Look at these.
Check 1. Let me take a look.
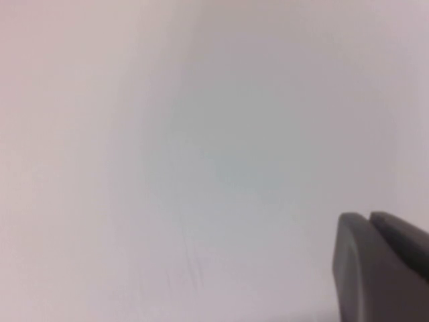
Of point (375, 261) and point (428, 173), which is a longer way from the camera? Point (428, 173)
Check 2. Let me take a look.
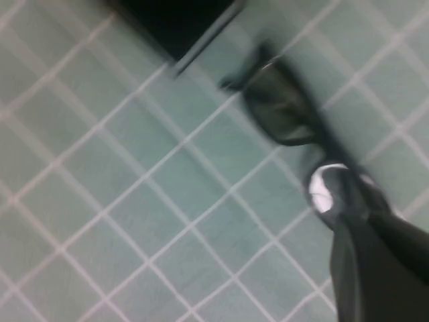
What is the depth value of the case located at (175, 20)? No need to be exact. 11 in
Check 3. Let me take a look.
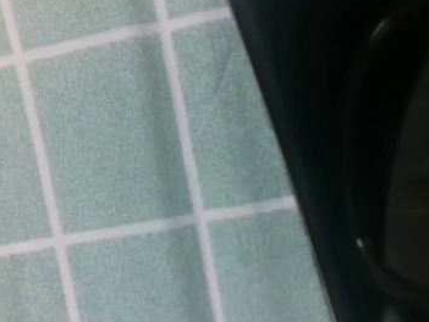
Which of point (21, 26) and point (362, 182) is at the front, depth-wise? Point (362, 182)
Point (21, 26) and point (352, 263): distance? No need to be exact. 4 in
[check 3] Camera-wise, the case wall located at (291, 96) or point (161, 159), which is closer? The case wall located at (291, 96)
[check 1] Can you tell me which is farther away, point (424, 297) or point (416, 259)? Point (416, 259)
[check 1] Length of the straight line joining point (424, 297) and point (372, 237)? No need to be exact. 1 in
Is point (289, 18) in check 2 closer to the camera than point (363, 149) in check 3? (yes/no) No
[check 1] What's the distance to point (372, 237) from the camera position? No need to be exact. 4 in
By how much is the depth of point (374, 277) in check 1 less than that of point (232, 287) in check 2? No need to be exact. 9 in
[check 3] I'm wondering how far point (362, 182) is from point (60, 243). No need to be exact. 3 in
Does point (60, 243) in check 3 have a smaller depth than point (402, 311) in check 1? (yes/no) No
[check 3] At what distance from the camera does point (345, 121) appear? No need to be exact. 7 in
